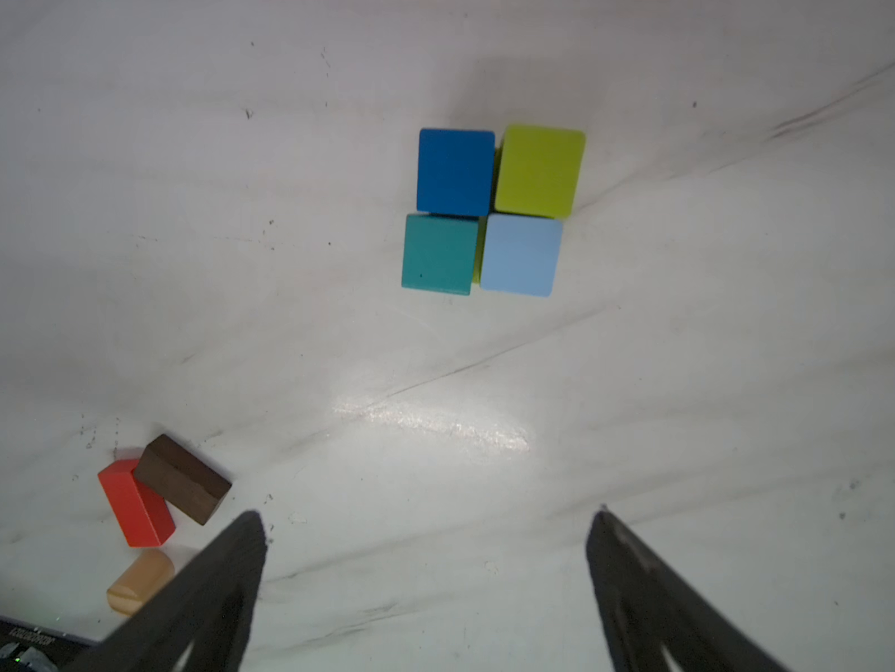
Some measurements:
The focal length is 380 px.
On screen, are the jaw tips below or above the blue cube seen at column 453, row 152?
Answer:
below
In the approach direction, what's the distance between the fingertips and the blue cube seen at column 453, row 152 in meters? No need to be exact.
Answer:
0.10 m
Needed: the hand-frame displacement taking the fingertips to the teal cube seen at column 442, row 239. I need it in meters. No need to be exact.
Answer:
0.01 m right, then 0.05 m up, then 0.09 m forward
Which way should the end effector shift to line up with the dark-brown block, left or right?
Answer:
left
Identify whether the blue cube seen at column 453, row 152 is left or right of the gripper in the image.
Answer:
right
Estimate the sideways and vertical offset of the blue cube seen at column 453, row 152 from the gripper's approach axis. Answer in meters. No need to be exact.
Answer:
0.01 m right, then 0.08 m up
